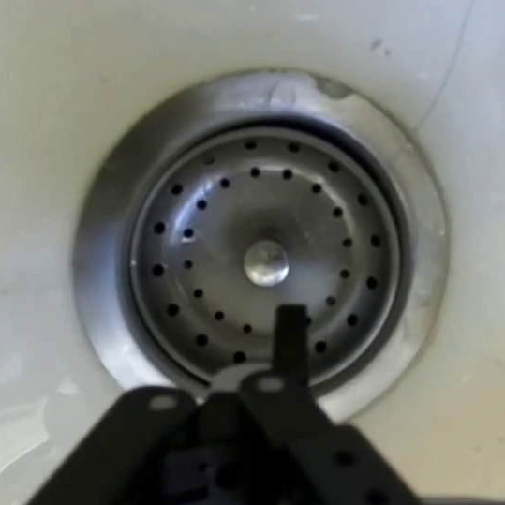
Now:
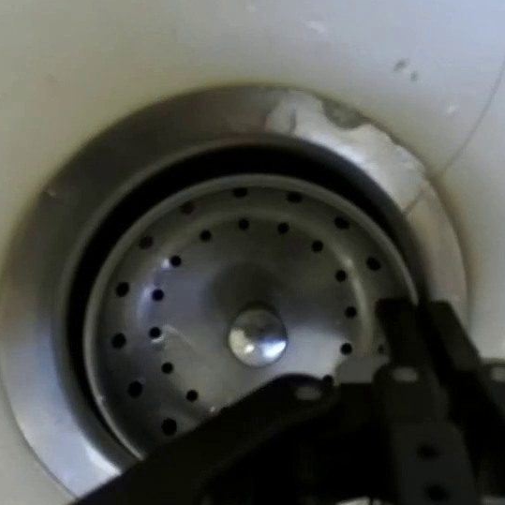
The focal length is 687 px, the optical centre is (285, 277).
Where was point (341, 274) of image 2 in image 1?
[337, 211]
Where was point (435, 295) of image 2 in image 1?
[417, 228]
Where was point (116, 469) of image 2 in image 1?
[172, 383]
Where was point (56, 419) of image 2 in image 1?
[121, 343]
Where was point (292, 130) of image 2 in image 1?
[293, 104]
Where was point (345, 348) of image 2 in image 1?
[343, 272]
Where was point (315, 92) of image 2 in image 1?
[308, 71]
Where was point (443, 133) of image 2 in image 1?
[415, 97]
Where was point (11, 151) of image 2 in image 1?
[77, 135]
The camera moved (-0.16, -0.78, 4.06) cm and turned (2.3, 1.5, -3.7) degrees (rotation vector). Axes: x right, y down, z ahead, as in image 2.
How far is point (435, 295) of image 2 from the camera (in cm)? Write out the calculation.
In image 1: (417, 228)
Lens distortion: small
With the camera's turn undone = (417, 228) rotated by (-2.3, -1.5, 3.7) degrees = (400, 264)
Parallax in x = 400 − 435 = -35 px
Pixels from centre = 400 − 285 = 115 px
Depth = (focal length × move right − pixels from centre × move ahead) ÷ parallax = (687 × (-0.16) − 115 × 4.06) ÷ (-35) = (-109.92 − 466.9) ÷ (-35) = -576.82 ÷ (-35) = 16.5 cm
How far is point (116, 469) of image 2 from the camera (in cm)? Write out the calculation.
In image 1: (172, 383)
Lens distortion: small
With the camera's turn undone = (172, 383) rotated by (-2.3, -1.5, 3.7) degrees = (145, 404)
Parallax in y = 404 − 469 = -65 px
Pixels from centre = 404 − 277 = 127 px
Depth = (focal length × move down − pixels from centre × move ahead) ÷ parallax = (687 × (-0.78) − 127 × 4.06) ÷ (-65) = (-535.86 − 515.62) ÷ (-65) = -1051.48 ÷ (-65) = 16.2 cm
